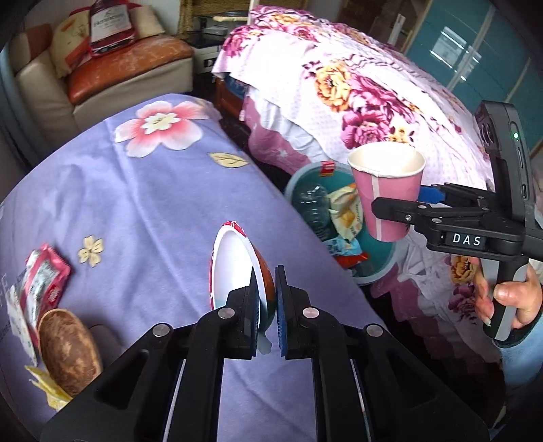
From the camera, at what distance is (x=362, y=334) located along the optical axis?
0.063m

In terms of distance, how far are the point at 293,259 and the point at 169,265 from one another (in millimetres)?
131

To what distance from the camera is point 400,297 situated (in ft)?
1.725

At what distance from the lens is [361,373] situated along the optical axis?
0.054 meters

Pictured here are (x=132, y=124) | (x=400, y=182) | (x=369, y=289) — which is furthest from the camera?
(x=369, y=289)

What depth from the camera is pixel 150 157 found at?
9.39 inches

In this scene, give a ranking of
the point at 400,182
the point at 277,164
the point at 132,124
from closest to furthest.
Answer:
the point at 400,182, the point at 132,124, the point at 277,164

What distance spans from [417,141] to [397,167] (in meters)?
0.256

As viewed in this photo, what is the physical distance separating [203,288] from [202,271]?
0.059 ft

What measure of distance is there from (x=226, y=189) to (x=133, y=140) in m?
0.171

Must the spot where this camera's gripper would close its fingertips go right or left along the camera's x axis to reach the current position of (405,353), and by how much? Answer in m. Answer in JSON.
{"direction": "right", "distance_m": 0.047}

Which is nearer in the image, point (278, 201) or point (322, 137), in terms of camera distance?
point (278, 201)

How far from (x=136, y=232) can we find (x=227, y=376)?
17.6 cm

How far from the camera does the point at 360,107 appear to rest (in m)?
0.366

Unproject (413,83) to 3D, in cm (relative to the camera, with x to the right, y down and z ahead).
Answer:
(42.9, -39.9, 38.6)

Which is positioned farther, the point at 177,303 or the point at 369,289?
the point at 369,289

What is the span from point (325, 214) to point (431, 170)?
0.813 ft

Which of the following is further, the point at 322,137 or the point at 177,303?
the point at 322,137

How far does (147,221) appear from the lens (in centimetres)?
20.6

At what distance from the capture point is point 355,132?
15.81 inches

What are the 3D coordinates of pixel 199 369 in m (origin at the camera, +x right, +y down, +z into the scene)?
(-0.019, 0.042, 0.046)

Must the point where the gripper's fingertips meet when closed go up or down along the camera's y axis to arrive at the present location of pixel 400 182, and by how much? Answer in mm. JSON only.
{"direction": "up", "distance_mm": 65}

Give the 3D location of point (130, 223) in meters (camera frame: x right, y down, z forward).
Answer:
(-0.153, 0.003, 0.201)

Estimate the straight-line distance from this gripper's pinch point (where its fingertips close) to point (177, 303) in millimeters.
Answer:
107

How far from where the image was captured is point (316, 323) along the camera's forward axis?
67mm

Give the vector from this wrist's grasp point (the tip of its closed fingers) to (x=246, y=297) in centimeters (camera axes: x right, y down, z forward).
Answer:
(-0.8, -0.2, -4.4)

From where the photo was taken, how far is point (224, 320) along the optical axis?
70mm
